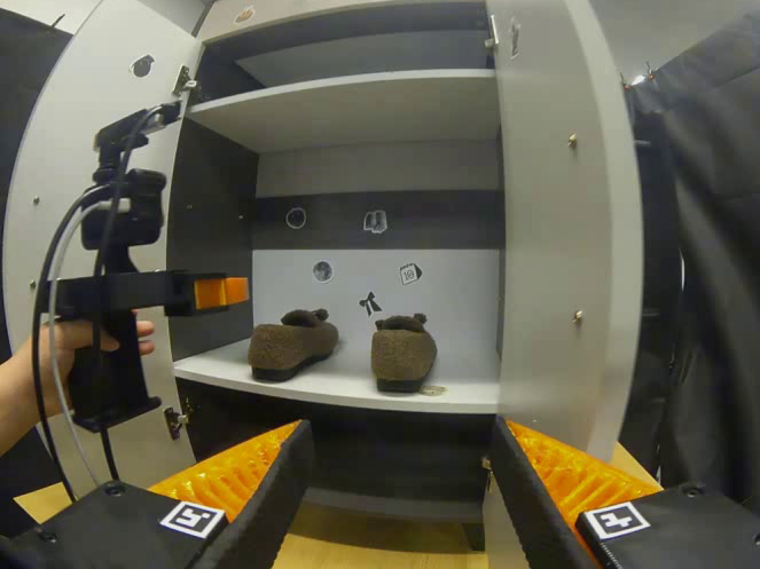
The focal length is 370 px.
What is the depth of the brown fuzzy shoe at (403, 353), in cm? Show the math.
Actual span ≈ 7.9 cm
Opposite edges: (371, 353), (436, 353)
Span in the image = 436 − 371 = 65 px
Distance = focal length × actual span ÷ span in the image = 370 × 7.9 ÷ 65 = 45.0 cm
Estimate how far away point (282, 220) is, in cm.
70.8
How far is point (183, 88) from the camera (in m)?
0.424
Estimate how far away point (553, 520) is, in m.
0.069
